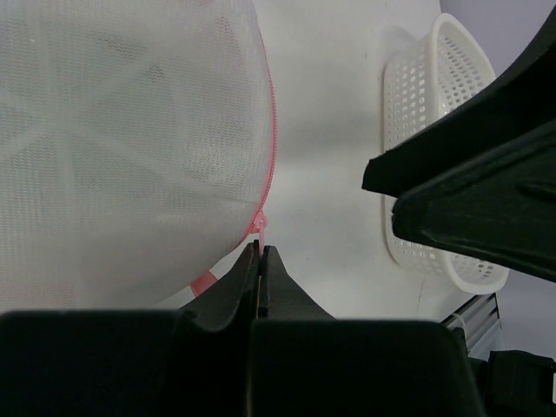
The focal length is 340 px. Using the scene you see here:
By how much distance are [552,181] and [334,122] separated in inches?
12.65

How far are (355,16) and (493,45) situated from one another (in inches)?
13.85

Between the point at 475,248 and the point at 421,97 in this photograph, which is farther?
the point at 421,97

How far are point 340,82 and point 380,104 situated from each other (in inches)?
3.27

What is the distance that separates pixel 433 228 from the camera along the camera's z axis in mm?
98

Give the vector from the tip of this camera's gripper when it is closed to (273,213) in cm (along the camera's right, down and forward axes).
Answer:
(0.3, -1.5, 17.6)

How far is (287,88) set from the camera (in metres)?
0.352

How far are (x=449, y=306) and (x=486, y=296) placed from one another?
0.530ft

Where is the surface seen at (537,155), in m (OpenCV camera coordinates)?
(0.069, -0.015, 0.089)

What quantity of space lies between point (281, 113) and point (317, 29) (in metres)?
0.130

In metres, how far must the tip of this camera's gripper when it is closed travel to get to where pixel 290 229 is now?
0.189

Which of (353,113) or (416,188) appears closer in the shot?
(416,188)

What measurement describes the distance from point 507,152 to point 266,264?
79 mm

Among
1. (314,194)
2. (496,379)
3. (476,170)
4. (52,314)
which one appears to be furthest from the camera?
(496,379)

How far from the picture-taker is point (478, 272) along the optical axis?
1.644 ft

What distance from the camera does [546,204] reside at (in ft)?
0.300

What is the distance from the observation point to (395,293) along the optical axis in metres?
0.451

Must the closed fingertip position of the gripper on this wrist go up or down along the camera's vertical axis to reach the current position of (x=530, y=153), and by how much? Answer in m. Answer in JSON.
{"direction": "up", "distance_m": 0.033}

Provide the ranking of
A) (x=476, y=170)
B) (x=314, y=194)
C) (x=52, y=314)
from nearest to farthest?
(x=52, y=314) → (x=476, y=170) → (x=314, y=194)

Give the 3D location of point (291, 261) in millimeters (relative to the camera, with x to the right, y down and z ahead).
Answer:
(15, 49, 335)

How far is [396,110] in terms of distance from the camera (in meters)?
0.441

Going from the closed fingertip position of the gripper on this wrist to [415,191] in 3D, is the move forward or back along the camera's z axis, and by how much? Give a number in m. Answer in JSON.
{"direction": "back", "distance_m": 0.050}

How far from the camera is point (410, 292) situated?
0.476 m

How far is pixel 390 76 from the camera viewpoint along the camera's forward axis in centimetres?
45.9

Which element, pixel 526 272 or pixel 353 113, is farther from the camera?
pixel 353 113

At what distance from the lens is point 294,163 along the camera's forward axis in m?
0.349

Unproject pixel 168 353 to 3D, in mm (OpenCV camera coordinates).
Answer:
(-11, 15, 35)
